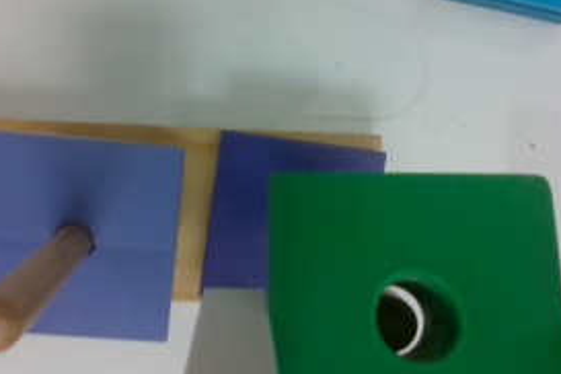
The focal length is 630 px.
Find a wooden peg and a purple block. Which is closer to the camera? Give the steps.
Wooden peg: at (1, 315), depth ≈ 14.3 cm
Purple block: at (249, 159), depth ≈ 29.1 cm
Comparison: 14.3 < 29.1
Closer to the camera: wooden peg
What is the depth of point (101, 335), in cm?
24.9
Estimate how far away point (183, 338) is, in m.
0.33
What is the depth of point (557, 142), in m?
0.34
